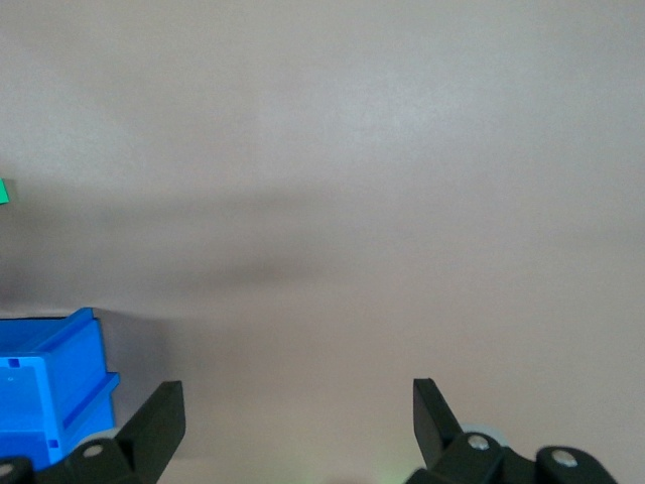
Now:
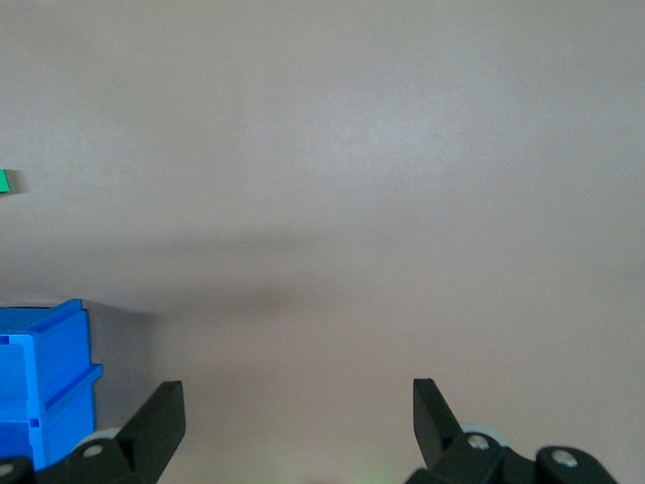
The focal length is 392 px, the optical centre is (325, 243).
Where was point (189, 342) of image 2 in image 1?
[207, 347]
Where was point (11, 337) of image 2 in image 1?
[21, 359]
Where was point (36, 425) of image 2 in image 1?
[55, 445]
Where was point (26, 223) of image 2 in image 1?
[28, 230]
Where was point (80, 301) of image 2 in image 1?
[90, 311]
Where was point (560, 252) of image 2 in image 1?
[600, 242]
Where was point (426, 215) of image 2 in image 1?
[454, 207]
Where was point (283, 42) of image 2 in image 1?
[293, 21]
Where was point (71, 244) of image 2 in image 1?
[76, 251]
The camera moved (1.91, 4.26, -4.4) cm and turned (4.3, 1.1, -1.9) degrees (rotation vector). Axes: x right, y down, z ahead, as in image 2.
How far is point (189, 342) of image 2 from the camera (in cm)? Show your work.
Same point in image 1: (207, 347)
Lens distortion: small
Without the rotation = (207, 347) rotated by (-4.3, -1.1, 1.9) degrees = (192, 376)
Parallax in y = 376 - 342 = 34 px
Pixels from centre = 376 - 243 = 133 px
Depth = (focal length × move down - pixels from centre × move ahead) / parallax = (392 × 4.26 - 133 × (-4.4)) / 34 = (1669.92 - (-585.2)) / 34 = 2255.12 / 34 = 66.3 cm
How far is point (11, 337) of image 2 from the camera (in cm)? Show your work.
Same point in image 1: (21, 359)
Lens distortion: small
Without the rotation = (21, 359) rotated by (-4.3, -1.1, 1.9) degrees = (-3, 383)
Parallax in y = 383 - 337 = 46 px
Pixels from centre = 383 - 243 = 140 px
Depth = (focal length × move down - pixels from centre × move ahead) / parallax = (392 × 4.26 - 140 × (-4.4)) / 46 = (1669.92 - (-616)) / 46 = 2285.92 / 46 = 49.7 cm
